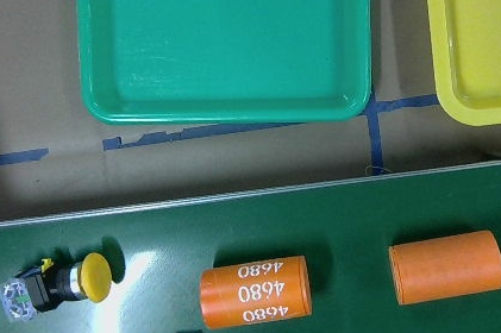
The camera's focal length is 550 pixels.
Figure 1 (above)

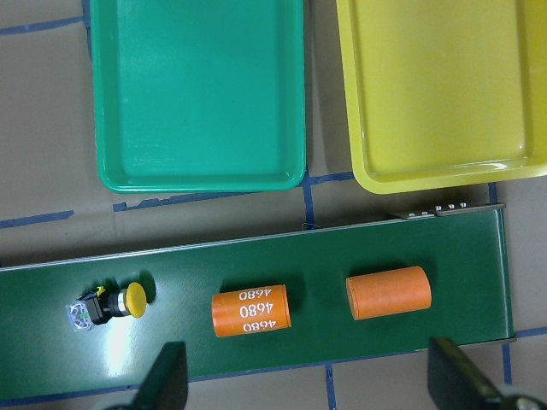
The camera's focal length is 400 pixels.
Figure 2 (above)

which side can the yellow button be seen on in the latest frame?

left

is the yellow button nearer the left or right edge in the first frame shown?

left

